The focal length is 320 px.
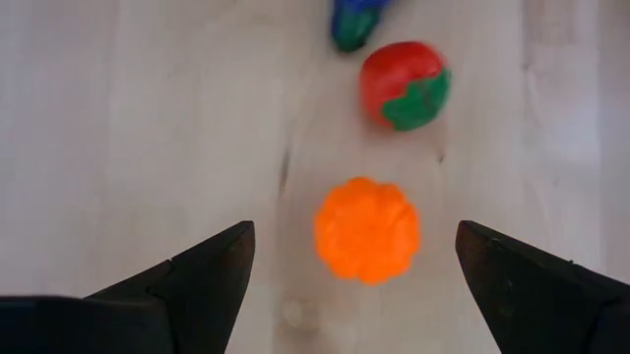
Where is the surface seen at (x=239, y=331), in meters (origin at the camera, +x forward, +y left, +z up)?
(0.167, 0.041, -0.080)

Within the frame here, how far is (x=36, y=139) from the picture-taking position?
0.166 metres

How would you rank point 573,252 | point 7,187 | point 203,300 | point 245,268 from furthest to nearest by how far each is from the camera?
point 573,252, point 7,187, point 245,268, point 203,300

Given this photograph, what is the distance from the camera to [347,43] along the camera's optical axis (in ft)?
0.562

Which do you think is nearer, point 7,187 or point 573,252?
point 7,187

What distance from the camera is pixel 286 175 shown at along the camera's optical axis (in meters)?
0.174

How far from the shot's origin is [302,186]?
0.174 meters

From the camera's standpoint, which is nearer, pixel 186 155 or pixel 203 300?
pixel 203 300

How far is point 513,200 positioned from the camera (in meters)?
0.183

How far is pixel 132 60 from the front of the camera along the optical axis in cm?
17.2

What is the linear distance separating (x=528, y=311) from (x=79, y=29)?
0.754 ft

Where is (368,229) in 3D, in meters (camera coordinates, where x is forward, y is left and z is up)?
(0.140, -0.022, -0.022)

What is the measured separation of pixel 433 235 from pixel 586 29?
0.521 ft

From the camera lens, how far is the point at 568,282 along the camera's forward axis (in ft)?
0.207

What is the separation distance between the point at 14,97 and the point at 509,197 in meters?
0.276

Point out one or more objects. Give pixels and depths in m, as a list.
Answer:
- orange (366, 229): 0.140 m

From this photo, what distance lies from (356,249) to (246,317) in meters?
0.075

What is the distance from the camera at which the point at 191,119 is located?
0.172m
